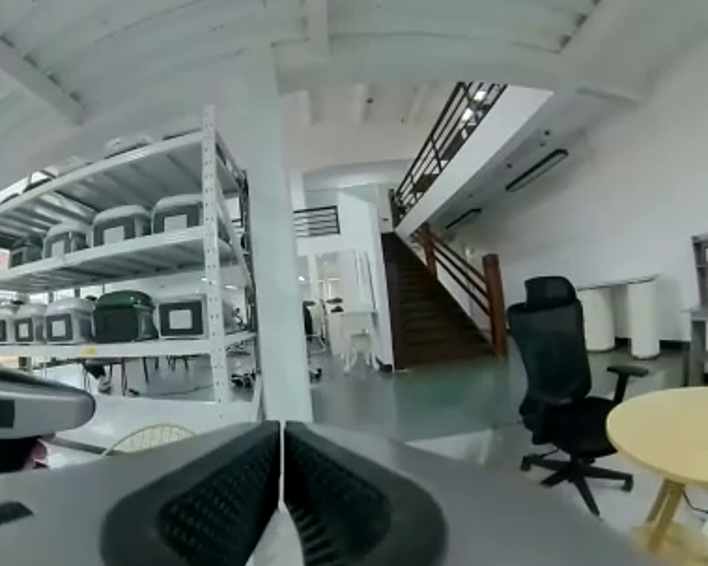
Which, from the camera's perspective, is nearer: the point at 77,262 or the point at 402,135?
the point at 77,262

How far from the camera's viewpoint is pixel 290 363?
1360 millimetres

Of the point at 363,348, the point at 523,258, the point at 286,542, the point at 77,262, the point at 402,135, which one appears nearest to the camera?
the point at 77,262

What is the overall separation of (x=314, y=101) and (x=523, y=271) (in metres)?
6.38

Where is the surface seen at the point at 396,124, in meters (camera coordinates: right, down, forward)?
(1.464, -4.822, 8.215)

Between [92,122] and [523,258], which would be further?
[523,258]

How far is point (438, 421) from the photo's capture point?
71.18 inches

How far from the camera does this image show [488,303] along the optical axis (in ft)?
12.21

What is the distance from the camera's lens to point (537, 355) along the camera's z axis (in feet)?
4.70

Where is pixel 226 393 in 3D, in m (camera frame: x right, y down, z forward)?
(-0.433, 0.393, 0.880)

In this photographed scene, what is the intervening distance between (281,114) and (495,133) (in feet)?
8.71

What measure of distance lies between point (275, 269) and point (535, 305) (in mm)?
1421

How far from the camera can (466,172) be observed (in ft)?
12.77

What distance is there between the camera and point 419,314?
180.34 inches

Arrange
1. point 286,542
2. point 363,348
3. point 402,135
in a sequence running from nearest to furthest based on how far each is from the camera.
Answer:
point 286,542 < point 363,348 < point 402,135

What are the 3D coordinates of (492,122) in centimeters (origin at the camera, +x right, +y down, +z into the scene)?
(167.5, -183.9, 304.1)

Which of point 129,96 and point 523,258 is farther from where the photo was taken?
point 523,258

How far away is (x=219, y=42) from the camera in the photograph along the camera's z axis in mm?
1404

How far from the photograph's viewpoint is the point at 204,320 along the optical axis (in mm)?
1036

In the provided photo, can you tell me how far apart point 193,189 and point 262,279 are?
27.13 inches

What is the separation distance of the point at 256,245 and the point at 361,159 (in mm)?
7500

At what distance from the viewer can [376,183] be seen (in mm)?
8796

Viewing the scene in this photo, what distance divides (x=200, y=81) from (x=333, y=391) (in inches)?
114.18
